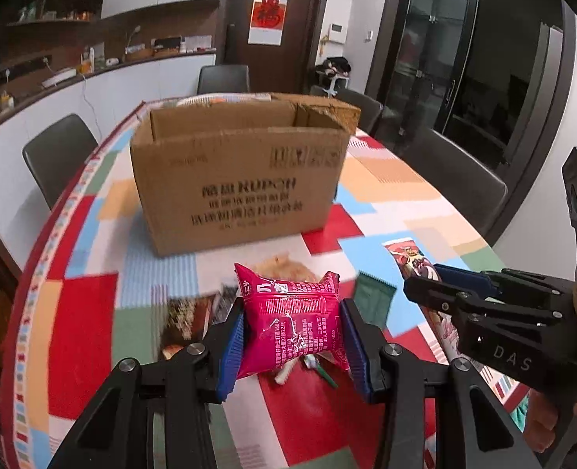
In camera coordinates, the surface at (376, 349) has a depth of 7 cm.
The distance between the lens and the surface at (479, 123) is 215 cm.
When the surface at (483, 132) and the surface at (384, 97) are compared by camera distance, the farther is the surface at (483, 132).
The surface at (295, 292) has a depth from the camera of 10 cm.
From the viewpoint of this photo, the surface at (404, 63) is 136 cm away.
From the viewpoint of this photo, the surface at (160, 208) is 22 cm away.
